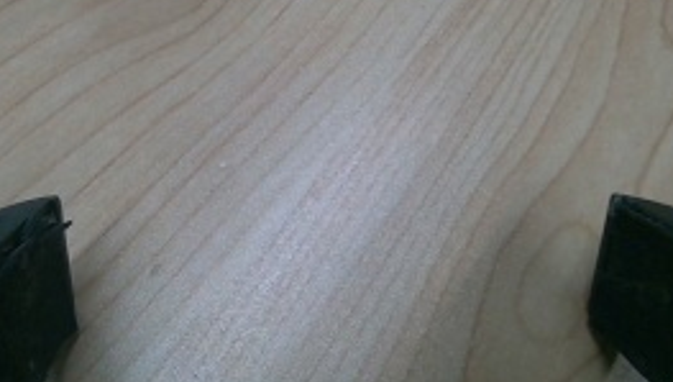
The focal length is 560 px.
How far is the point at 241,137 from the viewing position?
0.111 metres

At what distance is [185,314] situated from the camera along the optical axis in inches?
3.71

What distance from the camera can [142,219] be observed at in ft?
0.332

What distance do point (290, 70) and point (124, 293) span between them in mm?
58

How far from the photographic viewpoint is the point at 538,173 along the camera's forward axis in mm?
114

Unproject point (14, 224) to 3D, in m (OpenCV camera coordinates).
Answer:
(-0.043, 0.004, 0.069)

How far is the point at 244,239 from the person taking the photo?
10.1cm

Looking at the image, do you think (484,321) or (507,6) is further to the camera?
(507,6)

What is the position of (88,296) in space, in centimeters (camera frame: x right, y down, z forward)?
(-4.4, 1.9, 9.4)

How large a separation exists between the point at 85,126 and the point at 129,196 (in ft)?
0.063

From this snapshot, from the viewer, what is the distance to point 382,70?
0.400 feet

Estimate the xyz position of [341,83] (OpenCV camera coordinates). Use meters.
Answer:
(0.001, -0.023, 0.120)

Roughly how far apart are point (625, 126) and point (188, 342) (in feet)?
0.317

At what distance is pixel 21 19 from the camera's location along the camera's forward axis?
120mm

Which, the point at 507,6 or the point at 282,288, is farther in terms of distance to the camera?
the point at 507,6

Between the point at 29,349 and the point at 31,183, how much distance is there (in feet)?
0.145

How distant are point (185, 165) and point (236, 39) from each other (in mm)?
33

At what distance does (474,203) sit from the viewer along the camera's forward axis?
0.358ft

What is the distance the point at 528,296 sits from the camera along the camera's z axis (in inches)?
4.02

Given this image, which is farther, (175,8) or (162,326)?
(175,8)

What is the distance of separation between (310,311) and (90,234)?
4.3 cm
